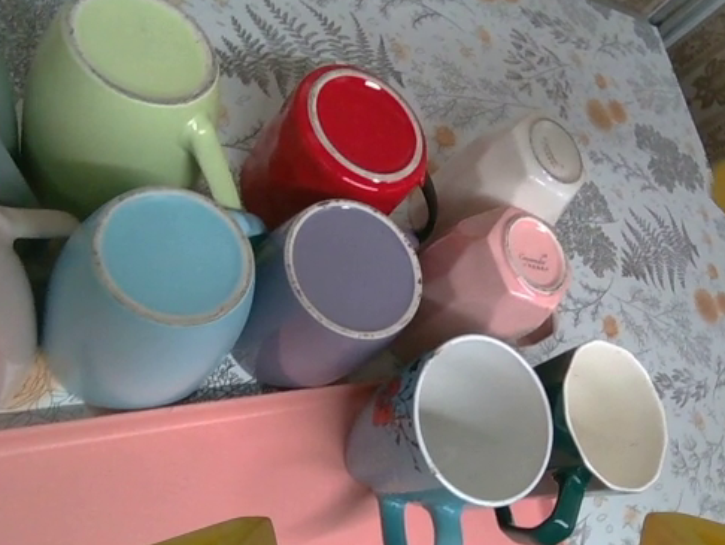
[request] If the goal is alignment with the dark green mug @ (610, 438), is the correct sideways move for the gripper right or left?
[reply] right
[request] As seen in the frame, on which horizontal side of the red mug @ (345, 139) are the fingertips?
[reply] right
[request] Holding the gripper in place, does the cream mug @ (0, 315) have to shift left to align with it horizontally? Yes or no?
[reply] No
[request] To reach where the pink mug @ (497, 271) sits, must the cream mug @ (0, 315) move closer to the camera or farther from the camera?
[reply] farther
